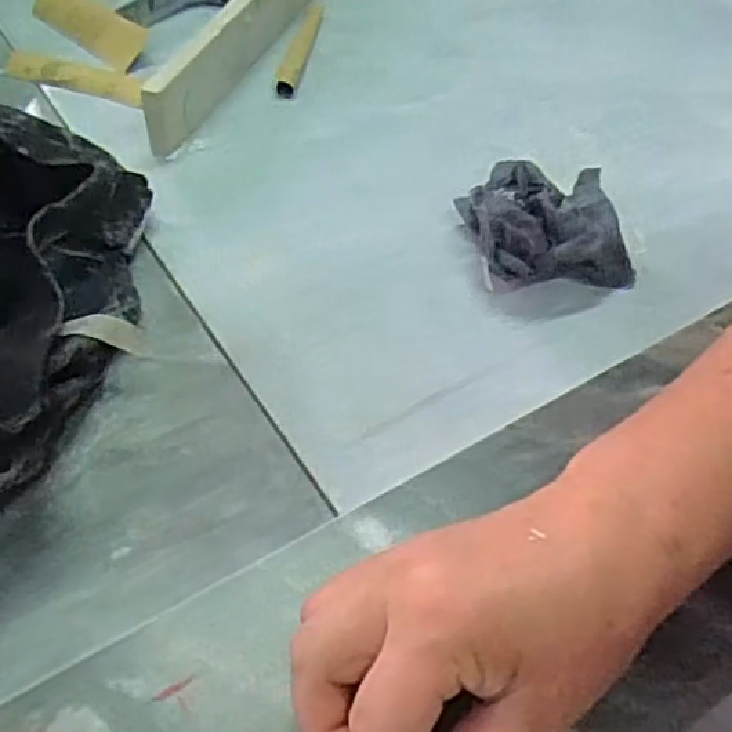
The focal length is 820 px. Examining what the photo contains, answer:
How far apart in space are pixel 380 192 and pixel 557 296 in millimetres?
135

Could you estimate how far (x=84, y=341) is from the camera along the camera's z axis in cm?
39.8

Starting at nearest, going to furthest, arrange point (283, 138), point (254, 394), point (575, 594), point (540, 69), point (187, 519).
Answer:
point (575, 594), point (187, 519), point (254, 394), point (283, 138), point (540, 69)

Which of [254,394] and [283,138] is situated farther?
[283,138]

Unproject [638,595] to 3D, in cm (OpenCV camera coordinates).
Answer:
(8.8, 7.3, 28.0)

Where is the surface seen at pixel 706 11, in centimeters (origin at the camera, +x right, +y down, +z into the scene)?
(28.6, -29.9, 69.1)

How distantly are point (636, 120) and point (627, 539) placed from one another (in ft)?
1.324

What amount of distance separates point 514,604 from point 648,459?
0.078m

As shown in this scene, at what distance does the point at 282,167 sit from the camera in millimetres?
542

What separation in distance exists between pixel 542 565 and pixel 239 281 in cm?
25.7

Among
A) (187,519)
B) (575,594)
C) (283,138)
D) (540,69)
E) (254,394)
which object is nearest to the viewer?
(575,594)

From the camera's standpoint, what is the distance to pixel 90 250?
44.7cm

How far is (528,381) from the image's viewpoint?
0.437 m

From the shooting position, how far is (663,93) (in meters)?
0.622

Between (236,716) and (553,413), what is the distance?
0.661ft

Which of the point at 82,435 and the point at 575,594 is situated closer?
the point at 575,594

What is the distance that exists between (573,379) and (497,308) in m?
0.060

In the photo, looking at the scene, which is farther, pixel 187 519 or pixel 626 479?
pixel 187 519

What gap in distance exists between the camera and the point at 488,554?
0.285 m

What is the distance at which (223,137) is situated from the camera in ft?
1.820

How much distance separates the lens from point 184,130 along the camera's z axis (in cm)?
55.7

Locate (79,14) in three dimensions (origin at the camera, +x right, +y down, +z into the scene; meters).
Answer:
(-0.229, -0.281, 0.624)

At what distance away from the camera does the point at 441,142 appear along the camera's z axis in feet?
1.887
